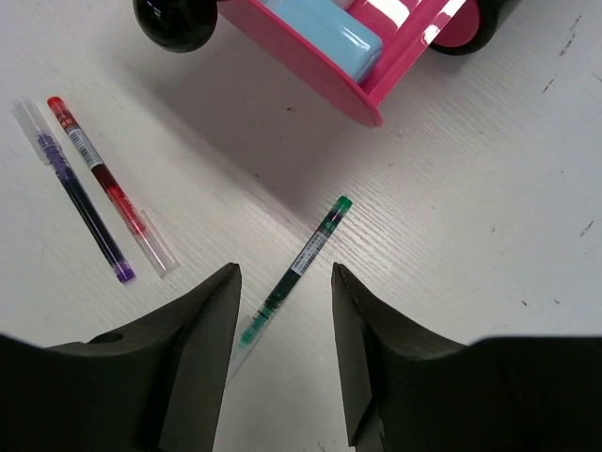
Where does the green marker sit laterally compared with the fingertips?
1.7 centimeters left
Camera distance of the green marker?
23.2 centimeters
